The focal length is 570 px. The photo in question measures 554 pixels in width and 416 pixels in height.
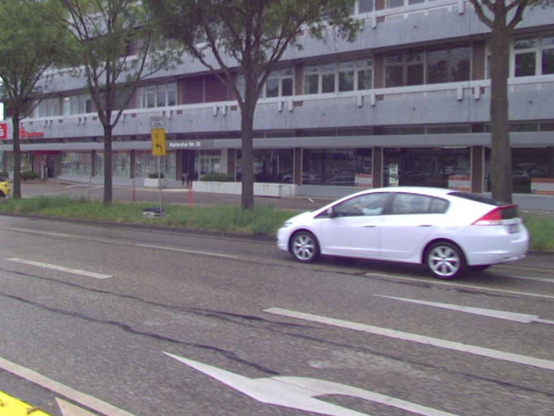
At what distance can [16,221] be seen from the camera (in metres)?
22.0

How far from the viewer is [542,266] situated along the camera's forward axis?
859cm

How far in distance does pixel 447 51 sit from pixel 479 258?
2201 centimetres

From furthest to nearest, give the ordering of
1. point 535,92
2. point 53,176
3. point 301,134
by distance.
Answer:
point 53,176, point 301,134, point 535,92

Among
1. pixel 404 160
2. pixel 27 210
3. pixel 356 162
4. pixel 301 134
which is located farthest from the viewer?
pixel 404 160

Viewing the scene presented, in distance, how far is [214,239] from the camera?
16.0 metres

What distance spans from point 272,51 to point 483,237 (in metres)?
10.7

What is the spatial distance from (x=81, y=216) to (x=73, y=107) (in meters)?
29.7

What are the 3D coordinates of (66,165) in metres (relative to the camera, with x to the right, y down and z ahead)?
(-18.36, -3.56, 47.93)

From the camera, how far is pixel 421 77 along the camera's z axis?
35272 mm

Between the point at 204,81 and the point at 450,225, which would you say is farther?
the point at 204,81

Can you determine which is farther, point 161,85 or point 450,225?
point 161,85

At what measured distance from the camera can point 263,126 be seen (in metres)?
33.8

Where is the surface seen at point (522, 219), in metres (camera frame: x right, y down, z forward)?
(3.46, 0.13, 8.83)

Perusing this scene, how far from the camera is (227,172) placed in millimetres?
37245

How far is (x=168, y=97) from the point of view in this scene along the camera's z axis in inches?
1586

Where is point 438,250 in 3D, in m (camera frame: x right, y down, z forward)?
(2.47, 0.61, 9.41)

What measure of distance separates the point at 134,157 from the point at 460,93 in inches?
944

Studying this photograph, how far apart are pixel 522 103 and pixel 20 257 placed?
22.2 m

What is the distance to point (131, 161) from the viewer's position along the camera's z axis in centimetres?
4269

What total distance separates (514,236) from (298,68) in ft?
86.4

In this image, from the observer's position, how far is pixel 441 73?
34650 millimetres
